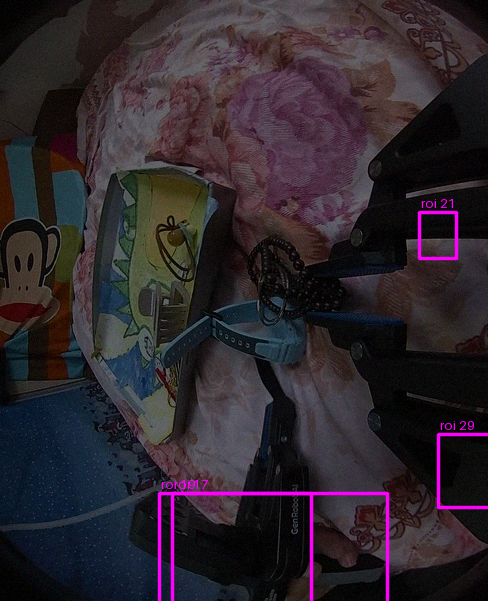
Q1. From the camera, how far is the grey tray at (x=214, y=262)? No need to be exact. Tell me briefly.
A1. The grey tray at (x=214, y=262) sits about 8 inches away.

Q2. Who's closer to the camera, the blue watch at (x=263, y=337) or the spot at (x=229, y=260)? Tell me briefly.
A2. The blue watch at (x=263, y=337).

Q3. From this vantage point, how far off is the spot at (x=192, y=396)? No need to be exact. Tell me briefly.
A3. I'd say 10 inches.

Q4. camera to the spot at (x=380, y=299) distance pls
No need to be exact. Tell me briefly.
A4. Roughly 5 inches.

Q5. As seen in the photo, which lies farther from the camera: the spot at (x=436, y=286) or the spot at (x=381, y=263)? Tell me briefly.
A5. That's the spot at (x=436, y=286).

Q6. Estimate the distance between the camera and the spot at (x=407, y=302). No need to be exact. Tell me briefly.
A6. Close to 4 inches.

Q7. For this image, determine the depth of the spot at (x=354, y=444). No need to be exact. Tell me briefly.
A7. Estimated at 5 inches.

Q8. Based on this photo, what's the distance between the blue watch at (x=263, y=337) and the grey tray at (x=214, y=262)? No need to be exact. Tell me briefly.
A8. It's about 3 inches.

